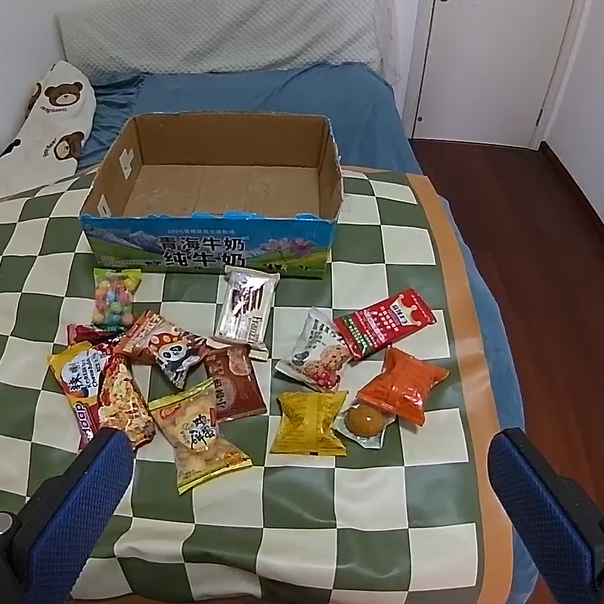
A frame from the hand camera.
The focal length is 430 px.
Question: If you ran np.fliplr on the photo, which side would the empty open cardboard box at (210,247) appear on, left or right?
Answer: right

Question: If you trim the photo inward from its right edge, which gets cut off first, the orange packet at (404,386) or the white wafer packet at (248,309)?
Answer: the orange packet

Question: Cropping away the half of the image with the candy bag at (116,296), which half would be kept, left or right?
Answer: right

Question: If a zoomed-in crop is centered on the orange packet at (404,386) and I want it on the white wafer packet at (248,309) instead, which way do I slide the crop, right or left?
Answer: left

